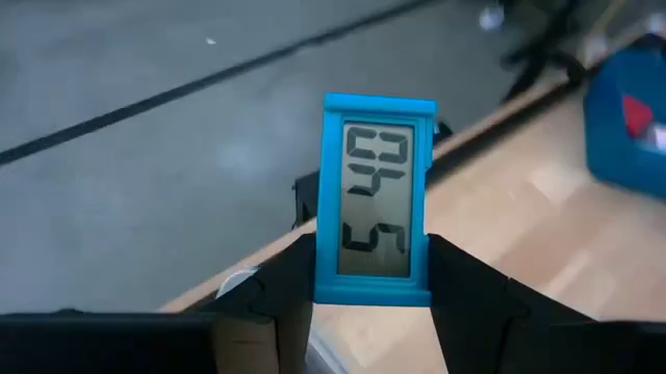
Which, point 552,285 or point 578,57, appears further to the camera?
point 578,57

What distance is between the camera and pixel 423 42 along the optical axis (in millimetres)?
1876

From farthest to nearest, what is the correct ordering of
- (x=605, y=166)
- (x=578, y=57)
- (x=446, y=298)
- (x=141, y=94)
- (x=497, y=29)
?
(x=497, y=29), (x=141, y=94), (x=578, y=57), (x=605, y=166), (x=446, y=298)

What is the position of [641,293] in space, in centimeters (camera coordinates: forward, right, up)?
(32.9, 30.1, -10.2)

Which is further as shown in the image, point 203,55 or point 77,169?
point 203,55

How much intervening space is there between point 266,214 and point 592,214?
40.36 inches

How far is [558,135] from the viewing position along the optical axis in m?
0.431

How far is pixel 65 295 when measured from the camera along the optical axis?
3.423ft

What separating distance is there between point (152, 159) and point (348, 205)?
142.7 cm

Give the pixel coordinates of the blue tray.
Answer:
(630,118)

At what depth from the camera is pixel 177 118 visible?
1437 millimetres

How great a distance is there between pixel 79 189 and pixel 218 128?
21.75 inches

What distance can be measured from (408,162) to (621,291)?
0.362 meters

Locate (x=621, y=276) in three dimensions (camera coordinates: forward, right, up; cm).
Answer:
(33.6, 28.8, -8.7)

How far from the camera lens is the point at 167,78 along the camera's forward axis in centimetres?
156.0

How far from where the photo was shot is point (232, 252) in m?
1.156

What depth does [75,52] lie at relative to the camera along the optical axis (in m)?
1.602

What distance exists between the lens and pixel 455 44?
1889mm
